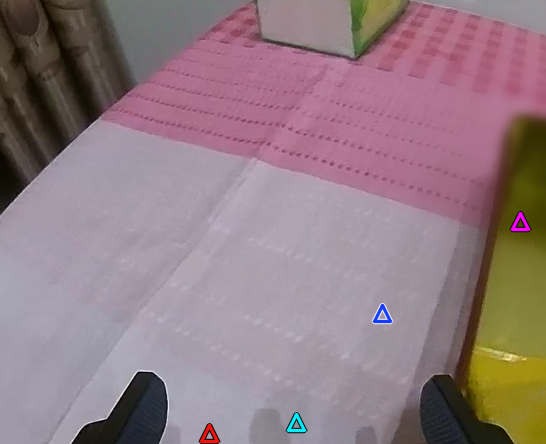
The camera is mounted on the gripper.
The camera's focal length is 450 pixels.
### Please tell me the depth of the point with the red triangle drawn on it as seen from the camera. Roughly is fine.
around 17 cm

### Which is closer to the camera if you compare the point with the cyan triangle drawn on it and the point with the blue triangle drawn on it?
the point with the cyan triangle drawn on it

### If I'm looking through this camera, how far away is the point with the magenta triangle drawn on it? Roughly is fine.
around 22 cm

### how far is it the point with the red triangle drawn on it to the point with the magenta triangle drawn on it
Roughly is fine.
around 19 cm

